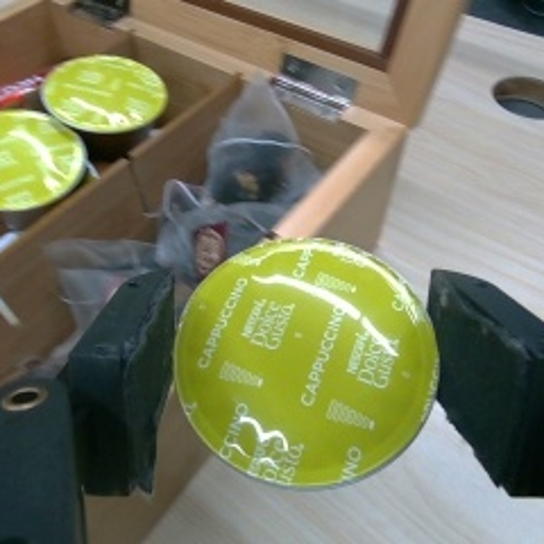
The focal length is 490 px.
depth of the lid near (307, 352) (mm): 86
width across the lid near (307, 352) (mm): 46
